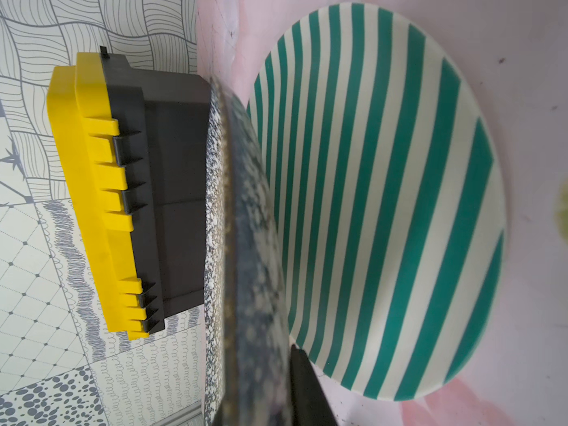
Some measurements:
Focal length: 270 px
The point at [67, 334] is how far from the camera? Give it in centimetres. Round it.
56 cm

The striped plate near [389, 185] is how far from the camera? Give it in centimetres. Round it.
16 cm

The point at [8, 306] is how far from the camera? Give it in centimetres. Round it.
47 cm

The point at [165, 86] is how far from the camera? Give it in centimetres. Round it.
31 cm

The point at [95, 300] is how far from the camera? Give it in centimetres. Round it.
56 cm

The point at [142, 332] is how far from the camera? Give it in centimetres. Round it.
40 cm

